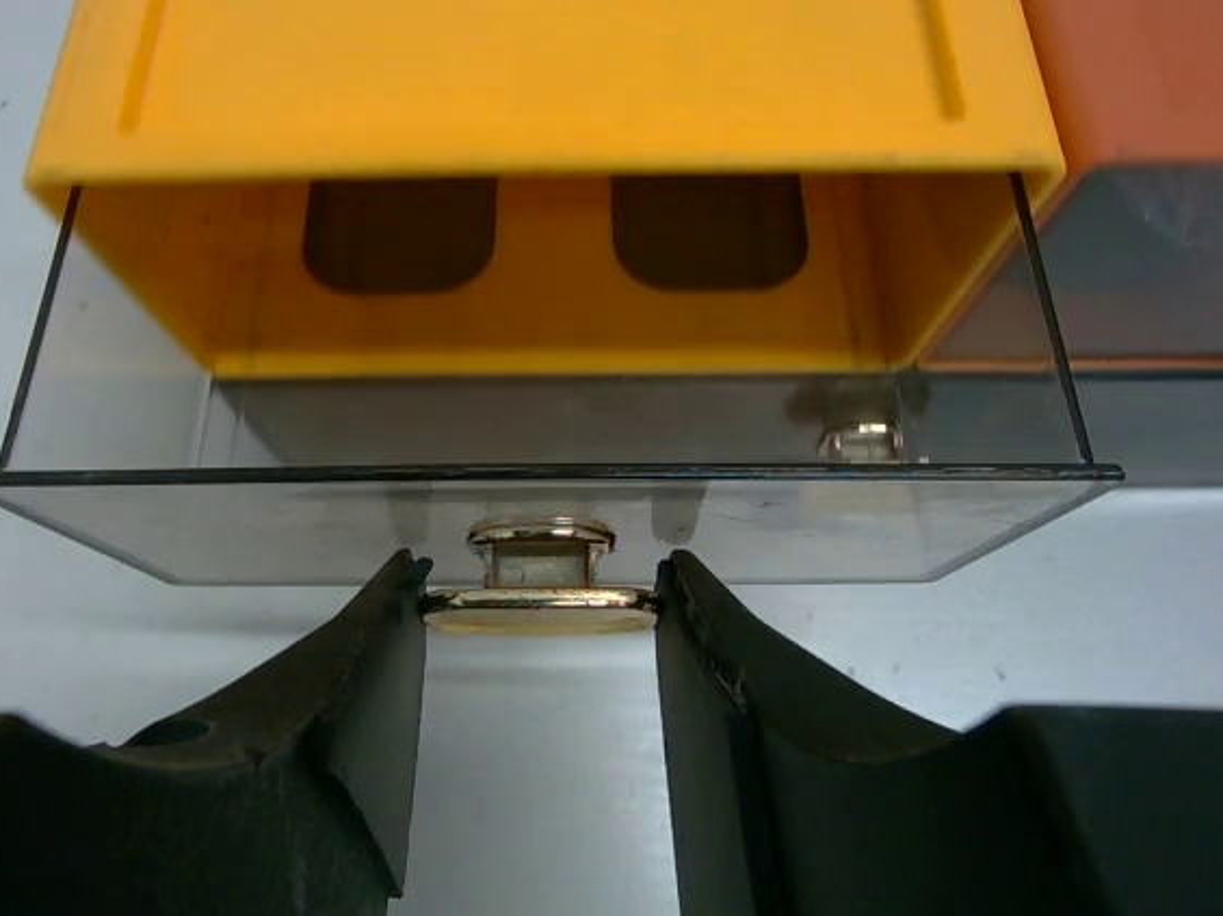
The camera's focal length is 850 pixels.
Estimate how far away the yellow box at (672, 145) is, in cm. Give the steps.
Actual size ≈ 15.5 cm
Endpoints: (37, 145), (1057, 145)
Apparent size = 1057 − 37 = 1020 px
Depth = focal length × actual size ÷ apparent size = 850 × 15.5 ÷ 1020 = 12.9 cm
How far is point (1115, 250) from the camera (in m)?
0.15
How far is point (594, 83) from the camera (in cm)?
13.5
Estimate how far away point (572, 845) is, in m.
0.23
